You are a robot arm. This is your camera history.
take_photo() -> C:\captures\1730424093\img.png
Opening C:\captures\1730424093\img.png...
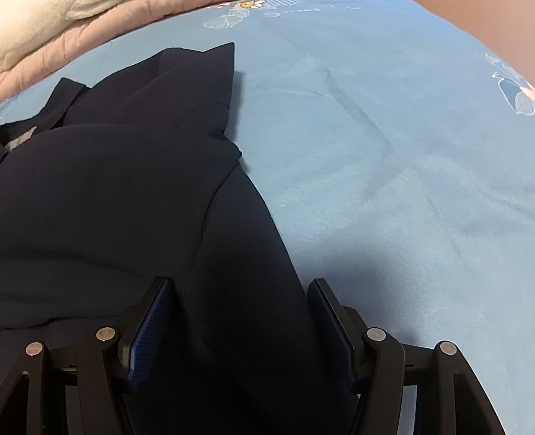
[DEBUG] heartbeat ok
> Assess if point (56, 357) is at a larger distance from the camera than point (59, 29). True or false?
False
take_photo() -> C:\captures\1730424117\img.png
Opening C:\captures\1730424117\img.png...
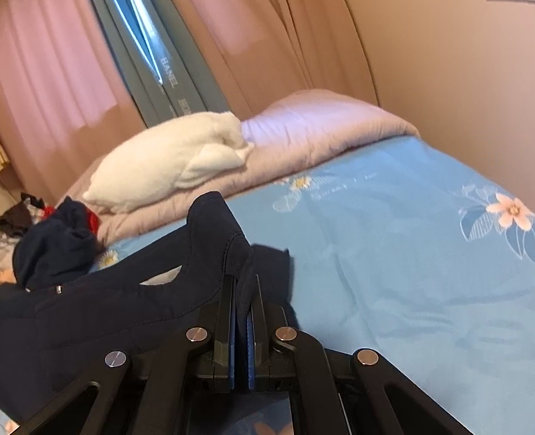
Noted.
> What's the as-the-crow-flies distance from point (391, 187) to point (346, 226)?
Approximately 14.5cm
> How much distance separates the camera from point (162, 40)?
Approximately 101.8cm
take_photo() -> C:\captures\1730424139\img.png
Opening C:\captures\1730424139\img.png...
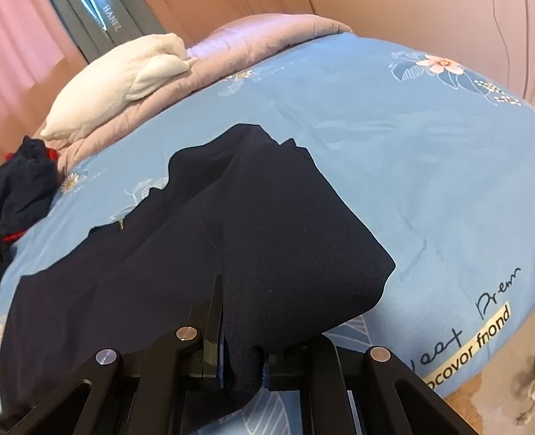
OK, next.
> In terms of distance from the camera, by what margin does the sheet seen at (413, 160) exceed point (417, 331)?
Approximately 10.1cm
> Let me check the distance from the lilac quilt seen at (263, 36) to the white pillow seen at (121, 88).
Approximately 44.6cm
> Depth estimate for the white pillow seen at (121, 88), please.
Approximately 60.5cm
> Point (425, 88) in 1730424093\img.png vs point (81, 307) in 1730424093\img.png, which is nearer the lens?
Point (81, 307) in 1730424093\img.png
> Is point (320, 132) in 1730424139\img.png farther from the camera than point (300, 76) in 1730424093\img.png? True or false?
True
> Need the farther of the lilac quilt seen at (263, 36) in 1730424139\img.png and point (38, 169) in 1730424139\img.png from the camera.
The lilac quilt seen at (263, 36) in 1730424139\img.png
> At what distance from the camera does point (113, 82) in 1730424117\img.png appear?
Approximately 108.7cm
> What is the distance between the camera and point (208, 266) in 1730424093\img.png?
Approximately 10.4cm
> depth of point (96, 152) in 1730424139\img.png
Approximately 66.4cm
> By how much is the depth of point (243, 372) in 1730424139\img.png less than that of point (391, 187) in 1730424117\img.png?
43.4cm
